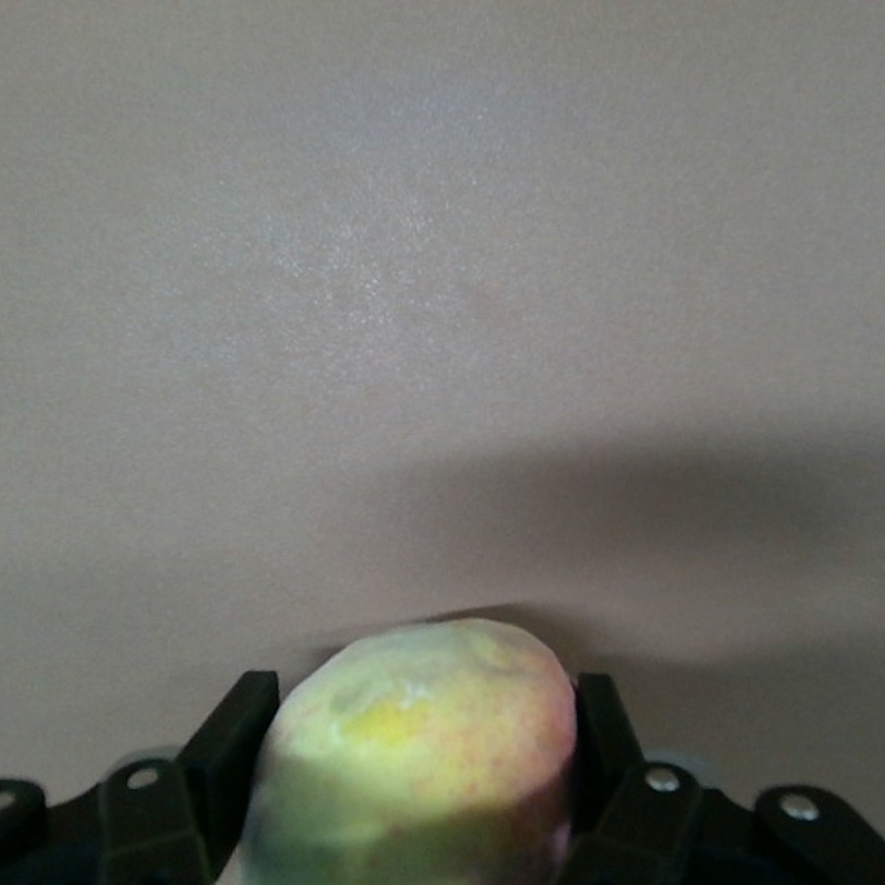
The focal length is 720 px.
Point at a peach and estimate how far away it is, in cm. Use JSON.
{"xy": [419, 756], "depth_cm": 11.6}
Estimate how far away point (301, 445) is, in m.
0.173
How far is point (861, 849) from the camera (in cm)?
9.5
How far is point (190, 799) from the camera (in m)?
0.112
